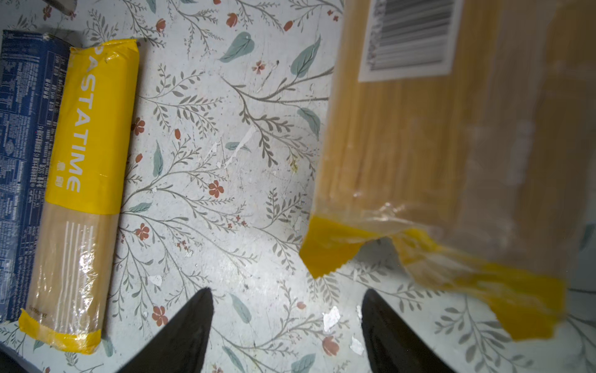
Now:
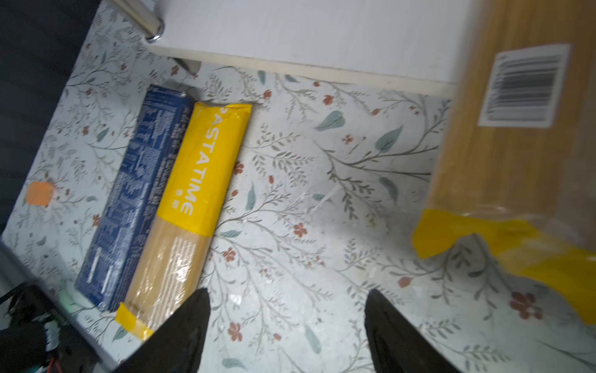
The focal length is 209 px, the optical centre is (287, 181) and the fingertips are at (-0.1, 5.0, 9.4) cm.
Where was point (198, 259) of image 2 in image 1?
[102, 242]
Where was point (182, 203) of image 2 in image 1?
[67, 178]
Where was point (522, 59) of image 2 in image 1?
out of view
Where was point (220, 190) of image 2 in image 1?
[114, 156]
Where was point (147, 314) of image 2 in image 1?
[51, 315]
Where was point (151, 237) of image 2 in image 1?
[43, 226]
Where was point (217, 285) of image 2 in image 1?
[134, 269]
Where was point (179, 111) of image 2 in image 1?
[47, 61]
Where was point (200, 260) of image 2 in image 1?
[107, 243]
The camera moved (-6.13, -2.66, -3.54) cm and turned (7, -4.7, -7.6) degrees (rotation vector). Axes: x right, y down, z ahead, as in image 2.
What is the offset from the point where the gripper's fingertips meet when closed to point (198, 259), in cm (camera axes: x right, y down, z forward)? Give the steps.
Same point in image 1: (102, 242)
Lens distortion: small
With the camera's turn undone = (102, 242) rotated by (-7, 4.7, 7.6) degrees = (117, 242)
Shift in x = 117 − 198 = -81 px
Pixels from centre = 117 − 287 = -170 px
Depth = (focal length × move right − pixels from centre × move ahead) / shift = (209 × (-6.13) − (-170) × (-3.54)) / (-81) = (-1281.17 − 601.8) / (-81) = -1882.97 / (-81) = 23.2 cm
Right of the camera ≈ -9.9 cm
Down from the camera ≈ 8.0 cm
Offset = (right, down, depth) − fingertips = (-9.9, 8.0, 23.2) − (-0.1, 5.0, 9.4) = (-9.8, 3.0, 13.8) cm
Is that point where the fingertips would close? no
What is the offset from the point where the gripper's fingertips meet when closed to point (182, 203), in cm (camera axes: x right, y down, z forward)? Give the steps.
Same point in image 1: (67, 178)
Lens distortion: small
With the camera's turn undone = (67, 178) rotated by (-7, 4.7, 7.6) degrees = (101, 177)
Shift in x = 101 − 182 = -81 px
Pixels from centre = 101 − 287 = -186 px
Depth = (focal length × move right − pixels from centre × move ahead) / shift = (209 × (-6.13) − (-186) × (-3.54)) / (-81) = (-1281.17 − 658.44) / (-81) = -1939.61 / (-81) = 23.9 cm
Right of the camera ≈ -11.9 cm
Down from the camera ≈ 2.3 cm
Offset = (right, down, depth) − fingertips = (-11.9, 2.3, 23.9) − (-0.1, 5.0, 9.4) = (-11.8, -2.7, 14.5) cm
Is that point where the fingertips would close? no
